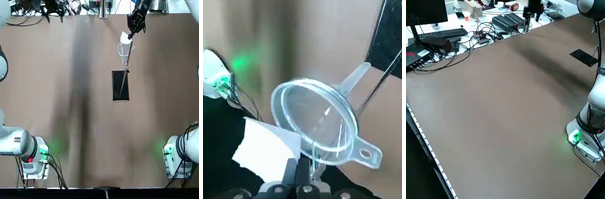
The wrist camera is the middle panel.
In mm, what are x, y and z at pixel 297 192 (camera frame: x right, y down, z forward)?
(-2, 43, 108)

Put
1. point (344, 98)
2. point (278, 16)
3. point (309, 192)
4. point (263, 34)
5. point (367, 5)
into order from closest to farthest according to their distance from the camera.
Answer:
point (309, 192), point (344, 98), point (367, 5), point (278, 16), point (263, 34)

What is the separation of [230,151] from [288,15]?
584 millimetres

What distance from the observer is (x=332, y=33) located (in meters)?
0.54

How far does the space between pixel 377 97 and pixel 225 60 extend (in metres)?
0.60

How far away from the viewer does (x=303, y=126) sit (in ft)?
0.80

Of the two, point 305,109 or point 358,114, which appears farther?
point 358,114

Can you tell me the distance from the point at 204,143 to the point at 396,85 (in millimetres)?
756

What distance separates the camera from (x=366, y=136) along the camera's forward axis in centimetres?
66.3

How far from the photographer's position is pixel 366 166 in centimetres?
74.5

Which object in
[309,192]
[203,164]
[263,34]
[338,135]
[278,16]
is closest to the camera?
[309,192]

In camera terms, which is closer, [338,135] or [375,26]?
[338,135]

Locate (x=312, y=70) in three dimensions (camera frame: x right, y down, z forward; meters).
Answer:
(0.029, -0.082, 0.641)

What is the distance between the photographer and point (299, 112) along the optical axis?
0.24 meters

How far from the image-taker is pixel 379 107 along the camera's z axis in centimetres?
57.6

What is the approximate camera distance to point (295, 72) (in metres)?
0.69

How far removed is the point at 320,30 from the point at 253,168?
0.43 metres

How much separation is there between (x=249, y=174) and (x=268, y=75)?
14.71 inches

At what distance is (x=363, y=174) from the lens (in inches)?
30.59

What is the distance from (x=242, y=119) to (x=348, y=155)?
853mm

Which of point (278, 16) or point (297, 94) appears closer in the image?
point (297, 94)

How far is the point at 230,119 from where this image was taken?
1.00 metres

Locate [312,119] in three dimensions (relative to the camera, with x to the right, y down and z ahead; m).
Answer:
(0.011, 0.020, 0.236)
